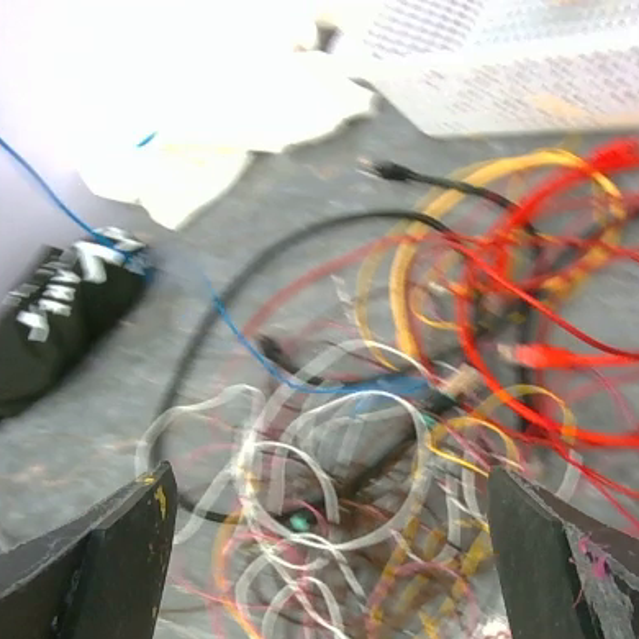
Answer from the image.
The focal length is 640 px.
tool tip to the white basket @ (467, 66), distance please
Around 368 millimetres, I'd say.
